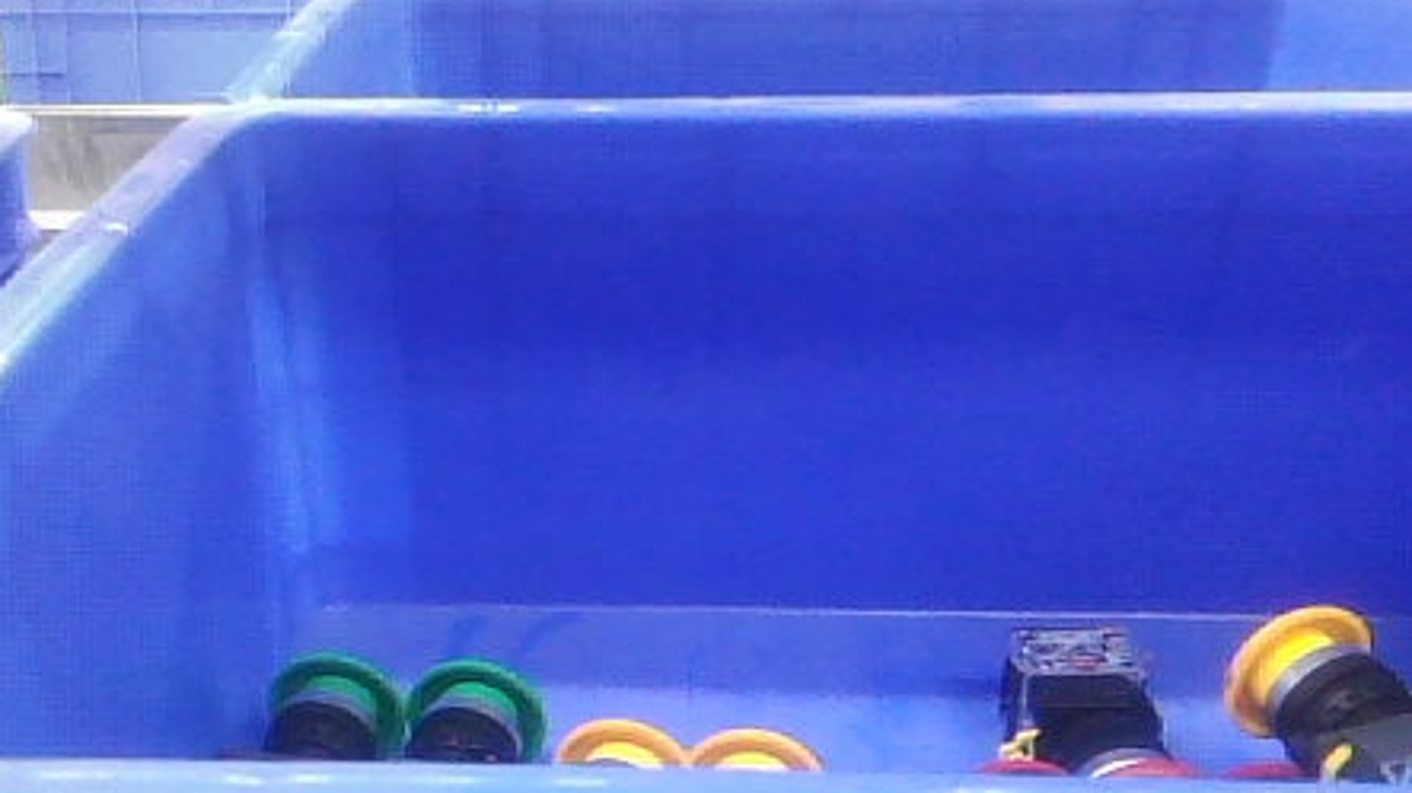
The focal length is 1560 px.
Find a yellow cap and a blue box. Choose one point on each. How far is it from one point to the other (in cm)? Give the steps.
Yellow cap: pixel (1298, 632), depth ≈ 38.6 cm
Blue box: pixel (916, 17), depth ≈ 70.8 cm
Difference in the image plane ≈ 27.6 cm
Depth difference = 70.8 − 38.6 = 32.2 cm
Distance = √(difference in the image plane² + depth difference²) = √(27.6² + 32.2²) = 42.4 cm
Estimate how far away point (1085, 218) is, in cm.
43.8
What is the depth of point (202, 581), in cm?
39.7
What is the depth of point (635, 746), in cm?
38.9
